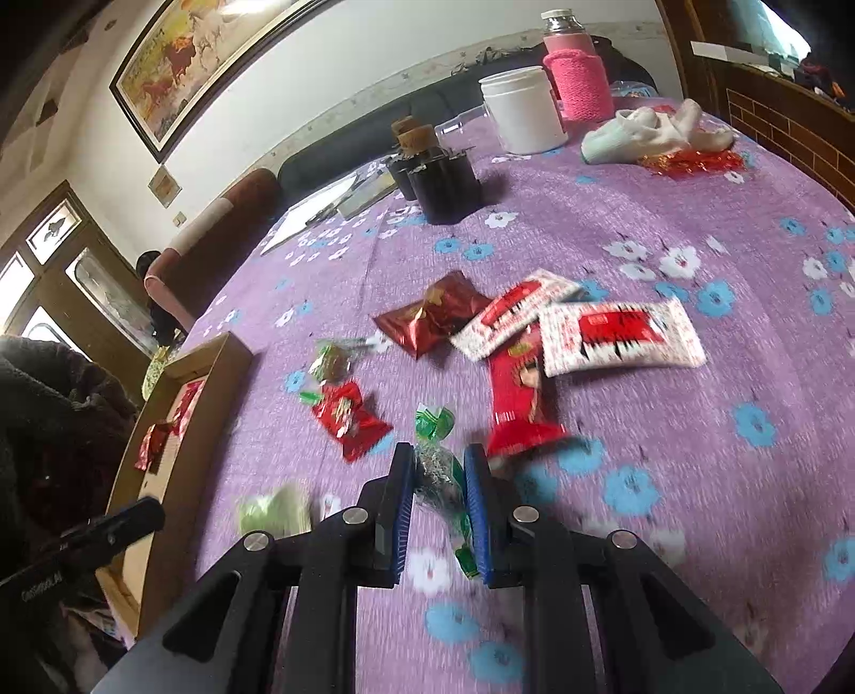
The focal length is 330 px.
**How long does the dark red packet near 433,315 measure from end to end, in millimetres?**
55

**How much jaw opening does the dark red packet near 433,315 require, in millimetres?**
28

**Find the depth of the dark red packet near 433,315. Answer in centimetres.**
17.6

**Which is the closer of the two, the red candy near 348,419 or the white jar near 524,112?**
red candy

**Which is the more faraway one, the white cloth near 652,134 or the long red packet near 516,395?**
white cloth

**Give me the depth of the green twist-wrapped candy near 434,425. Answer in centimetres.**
12.3

